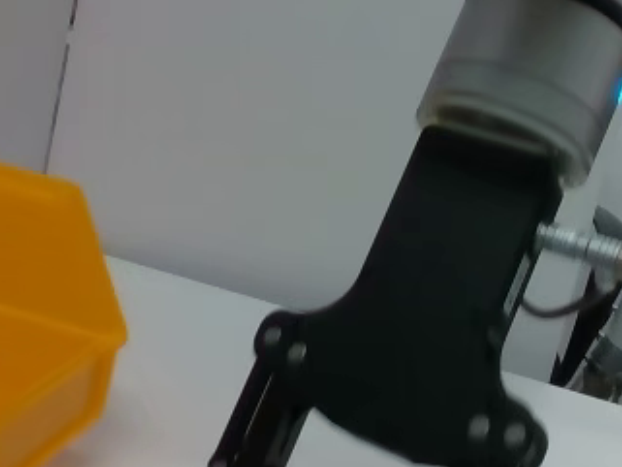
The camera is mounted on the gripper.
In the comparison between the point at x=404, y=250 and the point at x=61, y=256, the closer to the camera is the point at x=404, y=250.
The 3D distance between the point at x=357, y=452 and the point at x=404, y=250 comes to 29 cm.
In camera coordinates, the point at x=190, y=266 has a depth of 89 cm.
